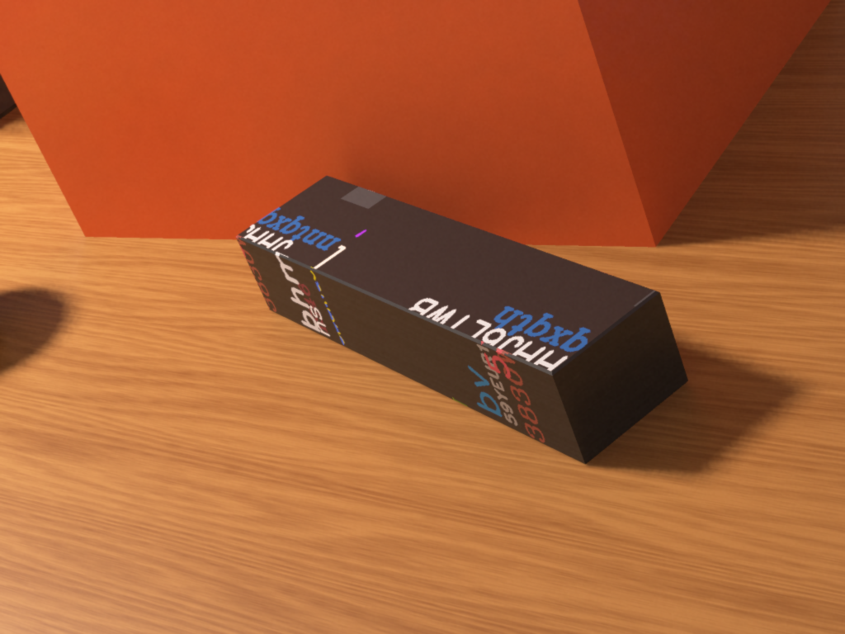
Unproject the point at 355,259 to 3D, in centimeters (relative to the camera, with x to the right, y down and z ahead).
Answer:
(-2.4, -2.0, 60.9)

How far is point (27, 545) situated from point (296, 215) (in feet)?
0.524

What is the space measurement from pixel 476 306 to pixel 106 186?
269 millimetres

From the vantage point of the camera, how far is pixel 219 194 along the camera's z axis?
28.59 inches

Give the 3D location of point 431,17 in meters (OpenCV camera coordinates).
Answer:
(0.003, -0.106, 0.605)

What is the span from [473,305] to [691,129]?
13.5 centimetres

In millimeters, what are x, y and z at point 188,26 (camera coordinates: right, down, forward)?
(-92, -114, 671)

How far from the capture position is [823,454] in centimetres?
49.4

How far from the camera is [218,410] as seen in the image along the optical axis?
0.627m

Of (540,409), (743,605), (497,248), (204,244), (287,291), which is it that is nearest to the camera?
(743,605)

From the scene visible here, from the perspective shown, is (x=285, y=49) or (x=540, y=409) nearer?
(x=540, y=409)

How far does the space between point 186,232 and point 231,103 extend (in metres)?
0.087

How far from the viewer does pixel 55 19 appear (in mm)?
710

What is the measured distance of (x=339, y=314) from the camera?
2.028 ft

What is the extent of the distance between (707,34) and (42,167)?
1.281 ft

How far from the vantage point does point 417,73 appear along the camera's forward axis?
2.051 ft

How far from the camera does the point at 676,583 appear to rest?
471mm

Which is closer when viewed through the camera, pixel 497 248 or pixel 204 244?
pixel 497 248

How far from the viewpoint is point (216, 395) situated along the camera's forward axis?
63.7 centimetres

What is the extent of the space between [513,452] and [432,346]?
4.8 centimetres

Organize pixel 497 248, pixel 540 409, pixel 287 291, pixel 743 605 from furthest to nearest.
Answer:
1. pixel 287 291
2. pixel 497 248
3. pixel 540 409
4. pixel 743 605

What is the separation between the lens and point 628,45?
1.956 ft

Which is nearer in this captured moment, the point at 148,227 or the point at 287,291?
the point at 287,291
